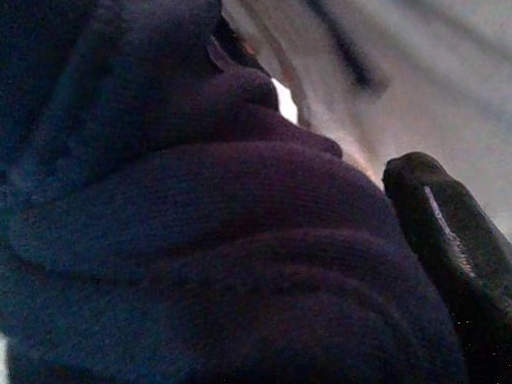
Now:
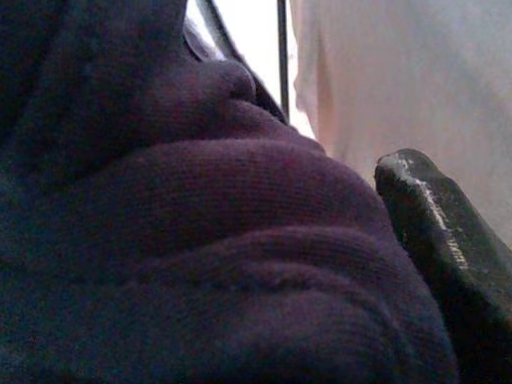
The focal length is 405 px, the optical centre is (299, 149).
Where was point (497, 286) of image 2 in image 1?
on the gripper
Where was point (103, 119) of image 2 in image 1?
moved
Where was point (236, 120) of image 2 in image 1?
on the gripper
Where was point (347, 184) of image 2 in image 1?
on the gripper
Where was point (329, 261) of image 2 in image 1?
moved
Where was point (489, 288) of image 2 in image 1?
on the gripper
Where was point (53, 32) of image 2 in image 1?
moved
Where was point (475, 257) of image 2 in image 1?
on the gripper
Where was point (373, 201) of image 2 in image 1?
on the gripper
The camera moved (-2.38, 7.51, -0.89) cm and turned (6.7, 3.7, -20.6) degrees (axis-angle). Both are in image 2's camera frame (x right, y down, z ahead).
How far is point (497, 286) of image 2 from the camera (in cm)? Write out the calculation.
Match in image 1: it moves with the camera, so can't triangulate
Estimated depth ≈ 6.0 cm
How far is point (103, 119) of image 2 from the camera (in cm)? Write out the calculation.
Match in image 1: it moved, so can't triangulate
Estimated depth ≈ 5.9 cm
